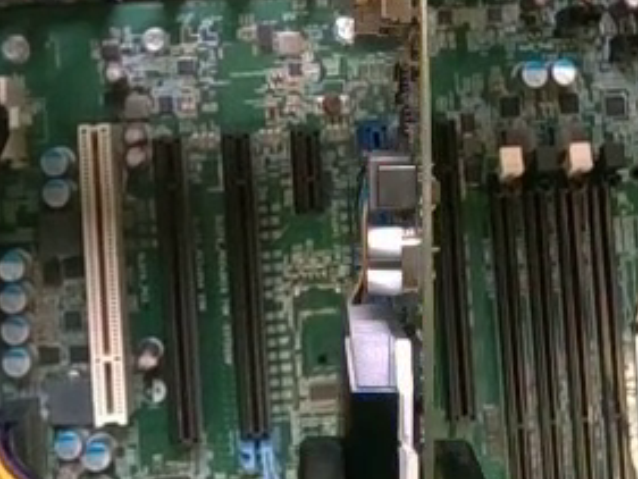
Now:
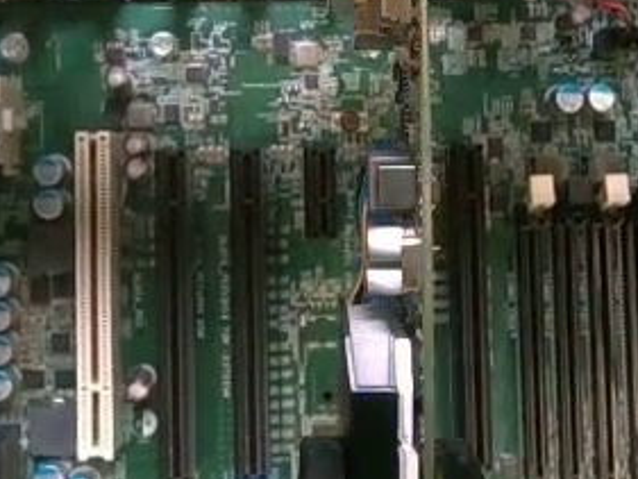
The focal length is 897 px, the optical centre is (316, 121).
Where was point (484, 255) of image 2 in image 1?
[461, 223]
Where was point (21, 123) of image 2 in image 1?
[27, 119]
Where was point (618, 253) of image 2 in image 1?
[585, 215]
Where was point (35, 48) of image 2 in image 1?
[35, 49]
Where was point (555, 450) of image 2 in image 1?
[533, 399]
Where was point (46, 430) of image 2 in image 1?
[63, 401]
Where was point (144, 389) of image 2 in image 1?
[152, 360]
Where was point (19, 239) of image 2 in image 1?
[30, 226]
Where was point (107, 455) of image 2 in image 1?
[121, 420]
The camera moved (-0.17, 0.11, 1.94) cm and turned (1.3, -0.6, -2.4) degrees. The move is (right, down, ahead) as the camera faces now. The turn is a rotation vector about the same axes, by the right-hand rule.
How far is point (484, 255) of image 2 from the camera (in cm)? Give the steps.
Same point in image 1: (461, 223)
Lens distortion: small
Corrected for the turn = (461, 223) rotated by (-1.3, 0.6, 2.4) degrees = (466, 250)
Disparity in x = 466 - 484 = -18 px
Pixels from centre = 466 - 316 = 150 px
Depth = (focal length · move right - pixels from centre · move ahead) / disparity = (897 · (-0.17) - 150 · 1.94) / (-18) = (-152.49 - 291) / (-18) = -443.49 / (-18) = 24.6 cm
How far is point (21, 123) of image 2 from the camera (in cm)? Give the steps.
Same point in image 1: (27, 119)
Lens distortion: small
Corrected for the turn = (27, 119) rotated by (-1.3, 0.6, 2.4) degrees = (37, 127)
Disparity in x = 37 - 21 = 16 px
Pixels from centre = 37 - 316 = -279 px
Depth = (focal length · move right - pixels from centre · move ahead) / disparity = (897 · (-0.17) - (-279) · 1.94) / 16 = (-152.49 - (-541.26)) / 16 = 388.77 / 16 = 24.3 cm
